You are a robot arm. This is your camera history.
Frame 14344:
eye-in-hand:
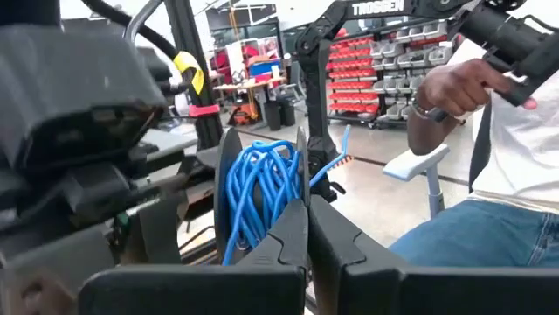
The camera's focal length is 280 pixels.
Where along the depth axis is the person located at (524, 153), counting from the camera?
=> 0.693 m
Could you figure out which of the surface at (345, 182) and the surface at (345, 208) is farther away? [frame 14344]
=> the surface at (345, 182)
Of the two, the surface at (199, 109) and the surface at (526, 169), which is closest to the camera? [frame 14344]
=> the surface at (199, 109)
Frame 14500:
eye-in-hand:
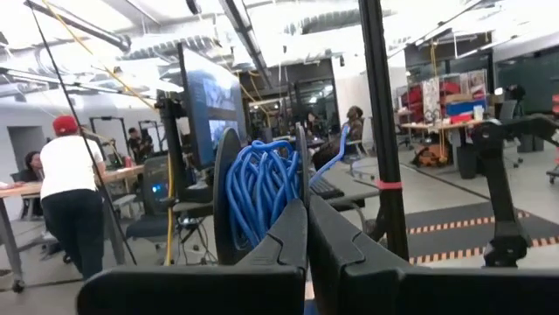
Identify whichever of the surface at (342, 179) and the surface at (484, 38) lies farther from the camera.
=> the surface at (484, 38)
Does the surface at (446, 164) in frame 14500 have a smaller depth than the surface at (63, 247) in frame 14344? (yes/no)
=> no
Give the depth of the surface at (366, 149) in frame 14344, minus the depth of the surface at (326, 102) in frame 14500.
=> -1.998 m
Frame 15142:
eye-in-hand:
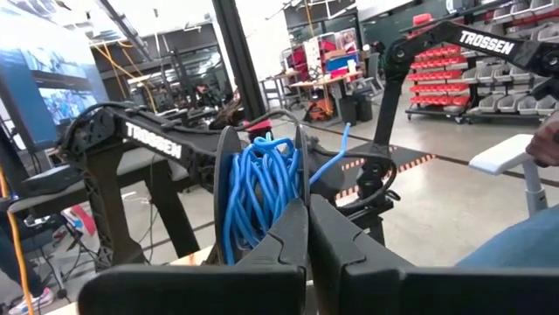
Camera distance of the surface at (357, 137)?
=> 3.718 m
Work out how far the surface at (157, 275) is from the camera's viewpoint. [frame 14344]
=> 0.035 m
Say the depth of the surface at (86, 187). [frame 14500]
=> 2.177 m
